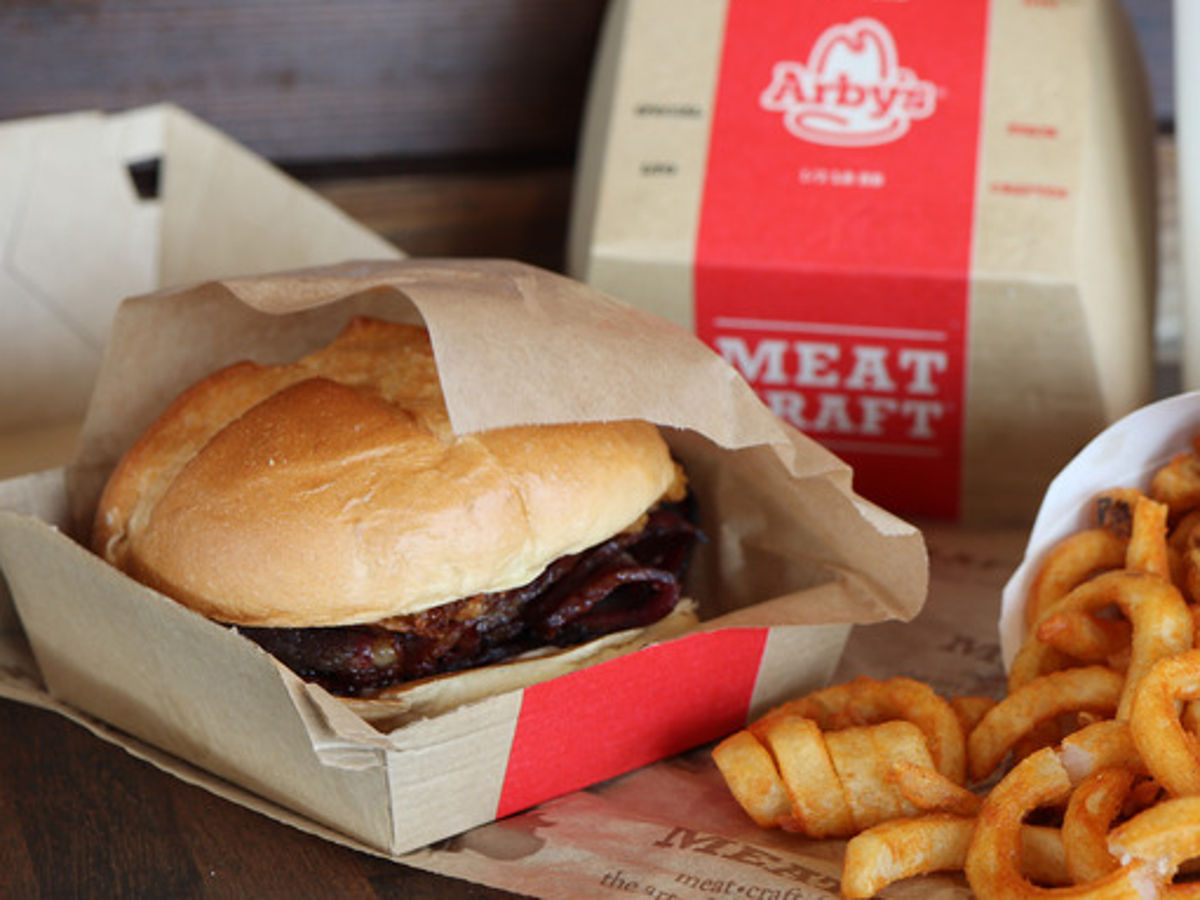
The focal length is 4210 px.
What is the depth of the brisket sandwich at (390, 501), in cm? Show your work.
Edge pixels: (171, 401), (693, 620)
Real size: about 10.7 cm
Apparent size = sqrt((693 - 171)^2 + (620 - 401)^2) = 566 px
Depth = focal length * real size / apparent size = 4210 * 10.7 / 566 = 79.6 cm
